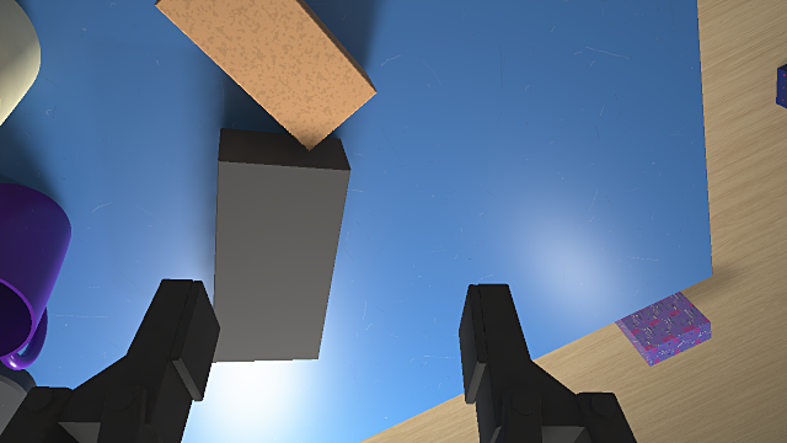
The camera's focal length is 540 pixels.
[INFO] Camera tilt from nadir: 36 degrees
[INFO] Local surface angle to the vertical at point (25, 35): 2 degrees
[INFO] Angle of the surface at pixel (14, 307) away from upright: 1 degree
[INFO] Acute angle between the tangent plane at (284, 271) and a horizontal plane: 0 degrees
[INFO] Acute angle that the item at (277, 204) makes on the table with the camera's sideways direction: 79 degrees
